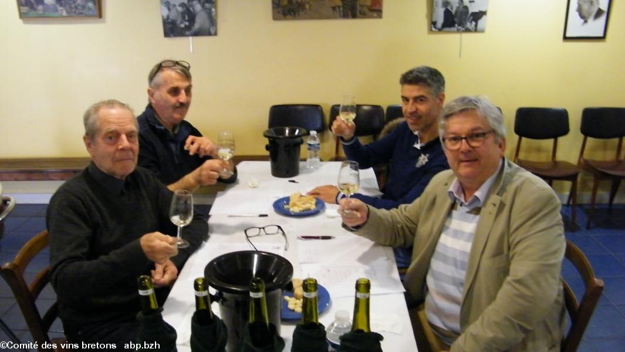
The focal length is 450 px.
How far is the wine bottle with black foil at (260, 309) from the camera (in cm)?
99.0
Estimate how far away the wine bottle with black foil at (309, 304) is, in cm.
99.9
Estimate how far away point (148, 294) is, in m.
1.01
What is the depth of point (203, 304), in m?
1.03
